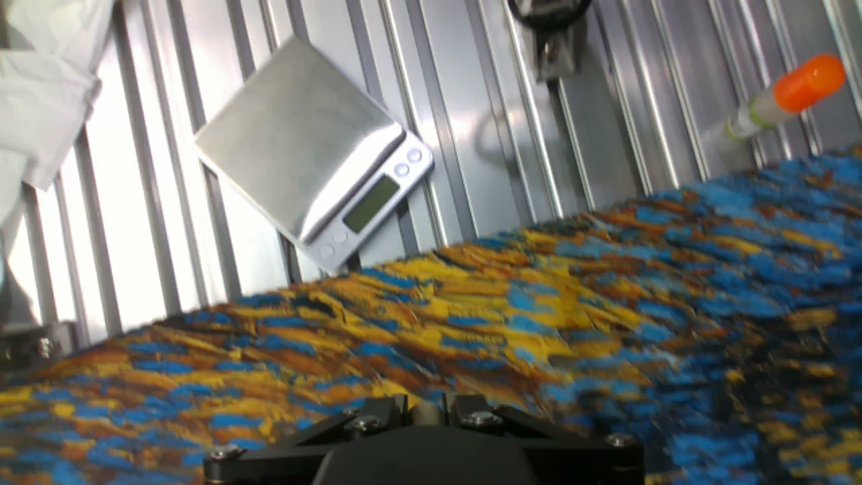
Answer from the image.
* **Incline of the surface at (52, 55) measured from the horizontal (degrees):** 4
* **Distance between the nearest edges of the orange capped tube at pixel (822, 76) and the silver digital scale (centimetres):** 18
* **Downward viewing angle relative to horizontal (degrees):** 84
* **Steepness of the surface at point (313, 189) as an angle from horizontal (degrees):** 2
